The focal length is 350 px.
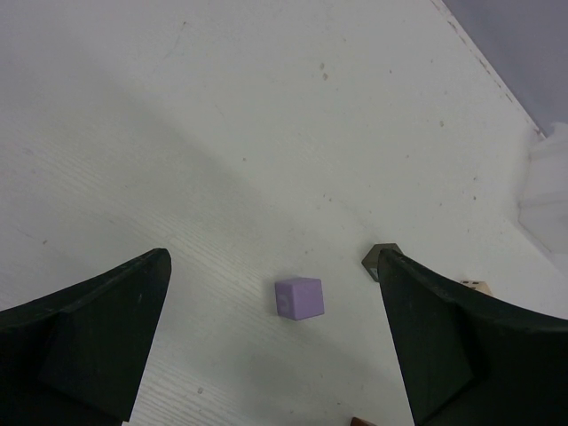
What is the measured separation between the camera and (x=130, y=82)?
263 millimetres

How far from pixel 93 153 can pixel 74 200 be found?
0.119 feet

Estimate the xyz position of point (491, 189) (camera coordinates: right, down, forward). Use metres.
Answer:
(0.280, -0.037, 0.476)

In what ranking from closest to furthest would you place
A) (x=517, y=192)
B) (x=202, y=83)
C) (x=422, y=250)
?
(x=202, y=83), (x=422, y=250), (x=517, y=192)

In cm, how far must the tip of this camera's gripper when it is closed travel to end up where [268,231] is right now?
15.7

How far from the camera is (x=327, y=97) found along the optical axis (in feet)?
1.16

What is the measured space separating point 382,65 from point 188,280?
321mm

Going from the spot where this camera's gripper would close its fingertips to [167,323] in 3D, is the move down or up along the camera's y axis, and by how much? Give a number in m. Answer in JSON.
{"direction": "down", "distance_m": 0.055}

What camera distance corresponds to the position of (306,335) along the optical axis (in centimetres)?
31.1

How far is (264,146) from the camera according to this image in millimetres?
313

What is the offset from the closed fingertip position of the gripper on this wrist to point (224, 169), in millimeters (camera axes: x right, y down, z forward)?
(-47, -63, 143)

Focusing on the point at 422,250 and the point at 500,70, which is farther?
the point at 500,70

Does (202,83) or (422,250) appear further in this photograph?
(422,250)

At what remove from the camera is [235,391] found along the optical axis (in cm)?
27.4

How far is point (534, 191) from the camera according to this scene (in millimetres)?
496

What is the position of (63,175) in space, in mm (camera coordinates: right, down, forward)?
(-154, -28, 234)

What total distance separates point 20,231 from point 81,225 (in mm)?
34

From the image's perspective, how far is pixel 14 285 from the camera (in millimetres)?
214

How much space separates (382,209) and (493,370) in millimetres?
322

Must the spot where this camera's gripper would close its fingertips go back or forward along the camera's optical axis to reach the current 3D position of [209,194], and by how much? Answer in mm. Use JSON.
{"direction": "forward", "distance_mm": 135}

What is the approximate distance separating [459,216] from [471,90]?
0.19m

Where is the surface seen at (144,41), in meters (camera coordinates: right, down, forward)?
(-0.115, -0.138, 0.271)

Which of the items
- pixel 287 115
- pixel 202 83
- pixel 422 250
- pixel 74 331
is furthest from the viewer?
pixel 422 250

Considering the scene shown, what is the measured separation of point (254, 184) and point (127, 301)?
0.640ft

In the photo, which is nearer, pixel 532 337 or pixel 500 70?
pixel 532 337

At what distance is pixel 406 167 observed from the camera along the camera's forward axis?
400 millimetres

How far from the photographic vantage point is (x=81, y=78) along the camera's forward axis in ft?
0.81
